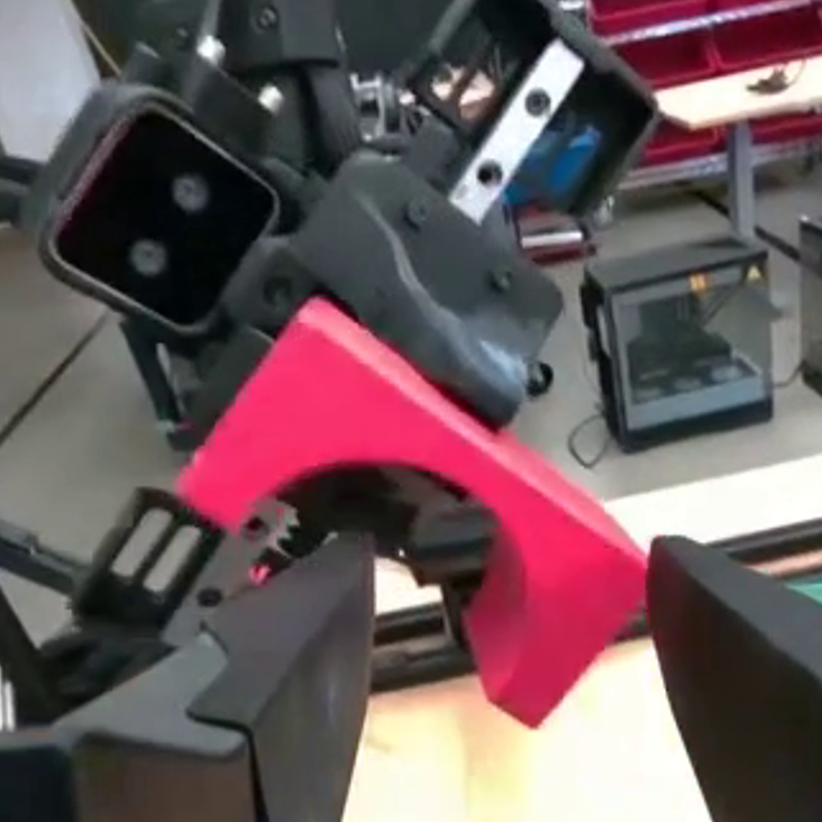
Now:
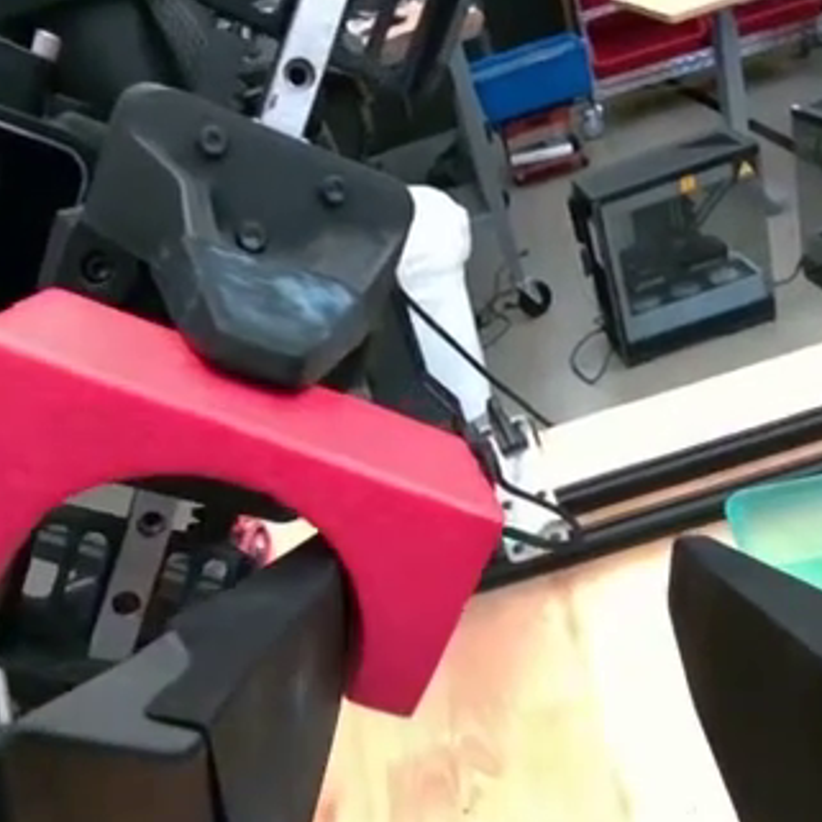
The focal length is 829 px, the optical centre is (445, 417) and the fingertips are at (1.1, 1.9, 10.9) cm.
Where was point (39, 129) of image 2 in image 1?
[253, 166]
